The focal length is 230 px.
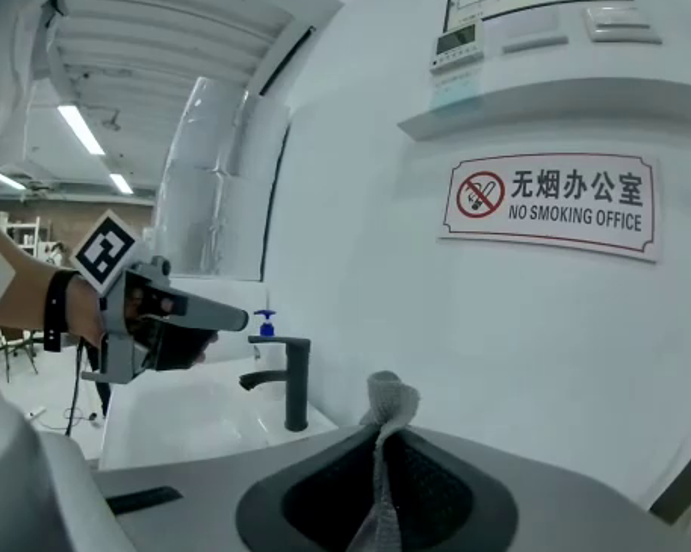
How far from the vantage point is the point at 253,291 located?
29.86 inches

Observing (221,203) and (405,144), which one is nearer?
(405,144)

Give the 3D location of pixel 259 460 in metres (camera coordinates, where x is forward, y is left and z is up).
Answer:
(0.060, 0.031, -0.059)

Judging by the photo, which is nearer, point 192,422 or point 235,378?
point 192,422

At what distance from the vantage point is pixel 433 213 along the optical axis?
0.315 meters

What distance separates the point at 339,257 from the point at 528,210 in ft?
1.162

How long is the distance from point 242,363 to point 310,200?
52.5cm

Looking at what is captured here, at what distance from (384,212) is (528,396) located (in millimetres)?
353

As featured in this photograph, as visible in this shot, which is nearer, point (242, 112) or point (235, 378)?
point (235, 378)

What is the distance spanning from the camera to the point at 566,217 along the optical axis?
17.3 cm

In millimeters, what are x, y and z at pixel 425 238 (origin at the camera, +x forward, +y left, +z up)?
(321, -116, 58)

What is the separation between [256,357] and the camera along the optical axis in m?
0.490

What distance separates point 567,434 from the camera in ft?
0.426

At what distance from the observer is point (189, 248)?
0.682m

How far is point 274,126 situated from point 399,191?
711 mm

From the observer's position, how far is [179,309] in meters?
0.201

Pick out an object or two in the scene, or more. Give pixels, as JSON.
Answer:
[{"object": "grey mesh cloth", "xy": [384, 499]}]

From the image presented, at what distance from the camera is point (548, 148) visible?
190mm
